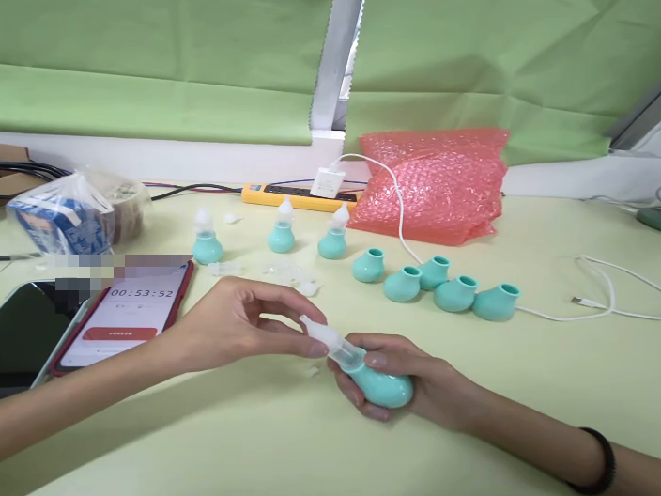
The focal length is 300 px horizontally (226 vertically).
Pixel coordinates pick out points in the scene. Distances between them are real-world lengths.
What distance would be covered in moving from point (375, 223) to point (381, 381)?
0.306 metres

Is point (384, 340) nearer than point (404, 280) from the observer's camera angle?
Yes

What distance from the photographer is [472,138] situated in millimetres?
494

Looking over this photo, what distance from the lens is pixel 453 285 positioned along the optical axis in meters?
0.350

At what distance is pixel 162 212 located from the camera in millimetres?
431

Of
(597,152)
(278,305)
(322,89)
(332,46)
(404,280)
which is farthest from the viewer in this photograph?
(597,152)

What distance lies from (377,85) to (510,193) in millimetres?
464

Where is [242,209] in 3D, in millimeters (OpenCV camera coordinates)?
(-146, -85, 475)

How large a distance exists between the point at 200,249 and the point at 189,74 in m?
0.436

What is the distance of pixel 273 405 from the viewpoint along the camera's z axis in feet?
0.780

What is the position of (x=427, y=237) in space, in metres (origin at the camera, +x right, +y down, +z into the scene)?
(0.142, -0.024, 0.477)

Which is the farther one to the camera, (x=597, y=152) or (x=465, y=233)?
(x=597, y=152)

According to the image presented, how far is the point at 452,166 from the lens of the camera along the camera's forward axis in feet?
1.498

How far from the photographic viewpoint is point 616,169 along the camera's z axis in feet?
2.476

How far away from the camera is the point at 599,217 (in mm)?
715

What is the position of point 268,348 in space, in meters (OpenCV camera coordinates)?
(-0.037, 0.076, 0.178)

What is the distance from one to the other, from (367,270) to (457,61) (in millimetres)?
446

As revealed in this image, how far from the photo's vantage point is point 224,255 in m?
0.378

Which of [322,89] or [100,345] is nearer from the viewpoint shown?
[100,345]

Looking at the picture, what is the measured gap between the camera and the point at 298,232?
1.573 feet

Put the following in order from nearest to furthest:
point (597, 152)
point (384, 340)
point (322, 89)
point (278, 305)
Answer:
point (278, 305) → point (384, 340) → point (322, 89) → point (597, 152)

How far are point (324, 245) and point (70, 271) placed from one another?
0.297m

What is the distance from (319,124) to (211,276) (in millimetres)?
447
